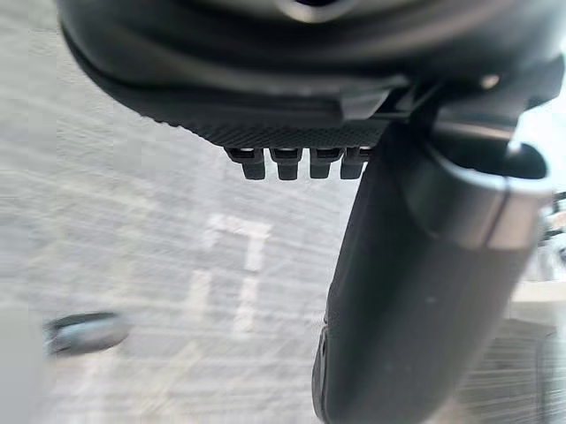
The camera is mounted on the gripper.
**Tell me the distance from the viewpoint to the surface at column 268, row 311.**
67.4 centimetres.

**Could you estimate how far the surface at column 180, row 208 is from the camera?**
59.5 centimetres.

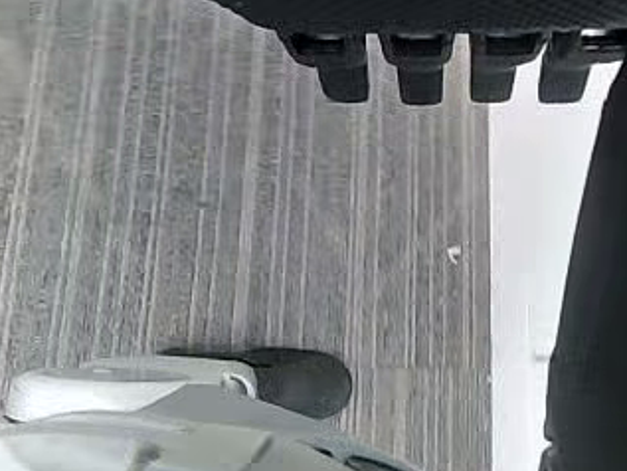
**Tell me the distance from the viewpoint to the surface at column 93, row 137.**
64.3 centimetres.

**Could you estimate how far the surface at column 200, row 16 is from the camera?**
68.4 centimetres.

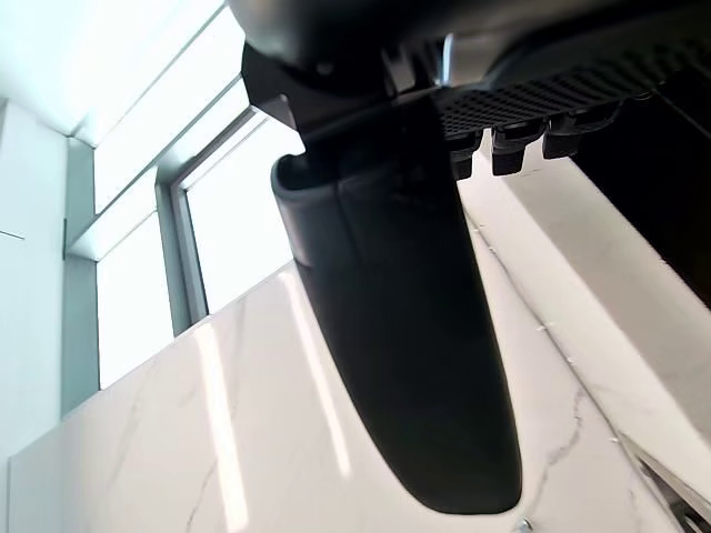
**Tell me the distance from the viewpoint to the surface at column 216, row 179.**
143.5 centimetres.

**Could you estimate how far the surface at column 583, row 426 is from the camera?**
42.9 centimetres.

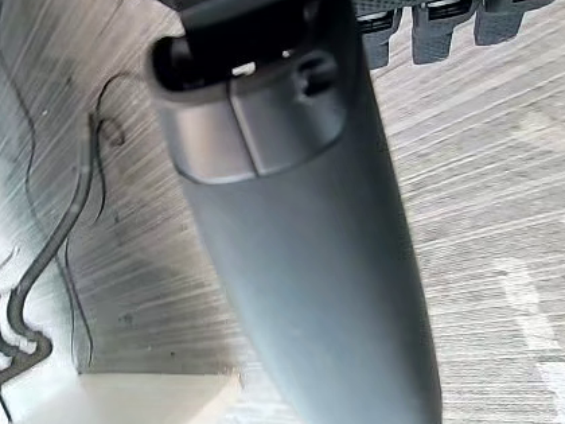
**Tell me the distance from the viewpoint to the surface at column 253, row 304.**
6.9 centimetres.

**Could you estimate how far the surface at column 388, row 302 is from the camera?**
6.9 centimetres.

